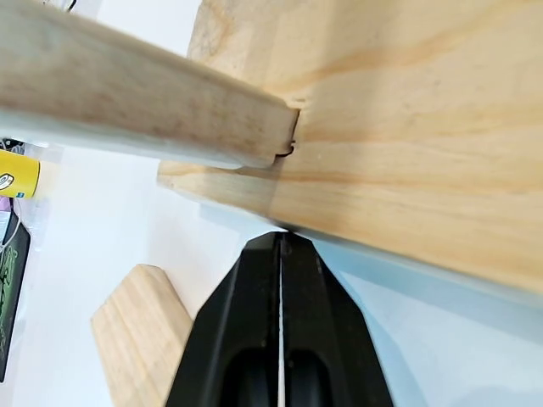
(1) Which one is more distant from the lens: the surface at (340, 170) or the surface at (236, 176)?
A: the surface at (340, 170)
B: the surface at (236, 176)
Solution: B
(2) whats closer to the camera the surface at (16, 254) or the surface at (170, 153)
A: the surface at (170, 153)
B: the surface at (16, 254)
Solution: A
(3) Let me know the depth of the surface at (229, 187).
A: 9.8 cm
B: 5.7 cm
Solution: A
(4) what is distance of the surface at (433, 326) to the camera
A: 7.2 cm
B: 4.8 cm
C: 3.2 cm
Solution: A
